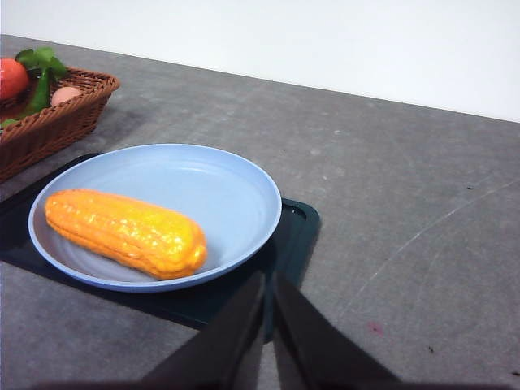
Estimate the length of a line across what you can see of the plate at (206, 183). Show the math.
Actual size: about 18.7 cm
Opposite edges: (29, 231), (281, 203)
Size in pixels = sqrt((281 - 29)^2 + (231 - 203)^2) = 254 px
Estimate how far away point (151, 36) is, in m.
0.748
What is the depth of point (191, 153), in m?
0.392
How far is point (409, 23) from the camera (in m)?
0.599
